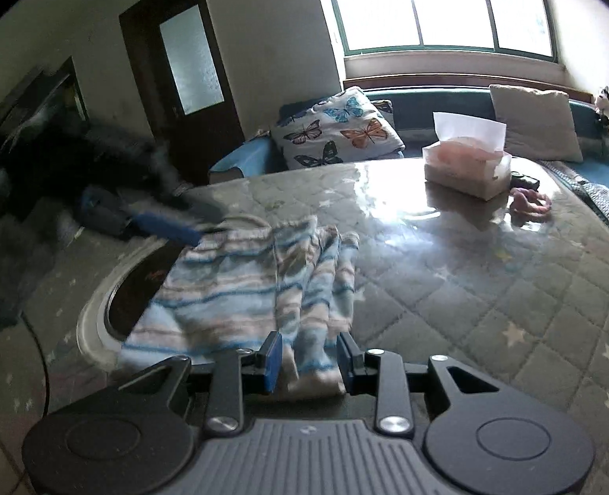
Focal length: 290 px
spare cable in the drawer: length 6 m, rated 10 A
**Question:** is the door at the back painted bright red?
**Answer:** no, it's dark brown

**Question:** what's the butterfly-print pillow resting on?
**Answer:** the blue sofa

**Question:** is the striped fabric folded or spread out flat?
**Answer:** folded

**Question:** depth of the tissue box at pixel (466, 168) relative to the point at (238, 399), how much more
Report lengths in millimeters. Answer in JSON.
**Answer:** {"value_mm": 288}

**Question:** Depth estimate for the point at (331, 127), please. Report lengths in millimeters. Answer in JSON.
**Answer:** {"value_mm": 1476}

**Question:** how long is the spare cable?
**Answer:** The spare cable is 6 m long.

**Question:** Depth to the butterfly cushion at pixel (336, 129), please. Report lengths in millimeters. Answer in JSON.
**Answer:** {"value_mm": 1466}

